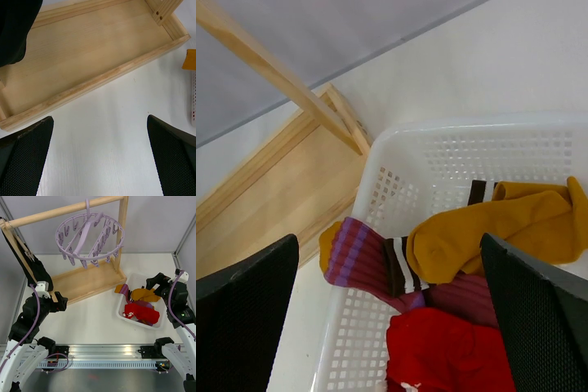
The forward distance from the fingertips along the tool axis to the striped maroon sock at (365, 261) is 3.6 inches.
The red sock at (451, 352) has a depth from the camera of 12.5 inches.
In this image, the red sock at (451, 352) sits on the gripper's right.
